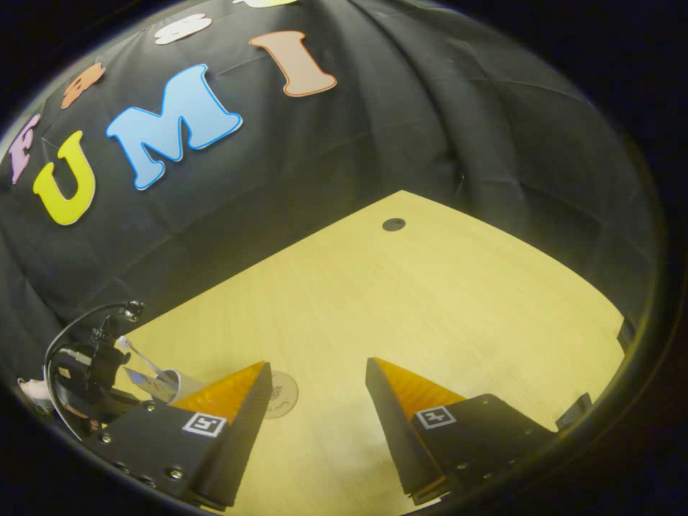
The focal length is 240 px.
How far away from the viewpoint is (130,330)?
55.3cm

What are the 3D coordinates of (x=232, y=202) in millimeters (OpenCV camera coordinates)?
(-269, -164, 527)

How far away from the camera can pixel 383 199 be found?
0.66 meters

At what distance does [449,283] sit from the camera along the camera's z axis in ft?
1.09

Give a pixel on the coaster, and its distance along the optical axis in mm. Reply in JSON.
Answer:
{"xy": [284, 393], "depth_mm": 248}

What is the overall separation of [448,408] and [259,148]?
1.974 ft

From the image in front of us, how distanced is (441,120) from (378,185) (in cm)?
31.5

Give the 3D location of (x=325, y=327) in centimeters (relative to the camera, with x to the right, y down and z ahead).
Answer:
(-2.5, 11.6, 33.4)

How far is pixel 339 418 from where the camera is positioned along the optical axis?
0.679ft

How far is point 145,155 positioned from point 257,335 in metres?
0.57

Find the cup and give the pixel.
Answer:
(183, 383)

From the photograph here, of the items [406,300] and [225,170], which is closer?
[406,300]

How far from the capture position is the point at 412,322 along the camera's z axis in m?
0.30

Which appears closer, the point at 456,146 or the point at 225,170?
the point at 225,170

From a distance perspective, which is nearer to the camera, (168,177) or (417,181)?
(168,177)

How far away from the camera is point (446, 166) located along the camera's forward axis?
65.1 cm

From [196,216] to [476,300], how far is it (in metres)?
0.63

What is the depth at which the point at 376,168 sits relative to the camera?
0.63 m

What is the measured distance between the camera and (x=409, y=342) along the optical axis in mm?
273
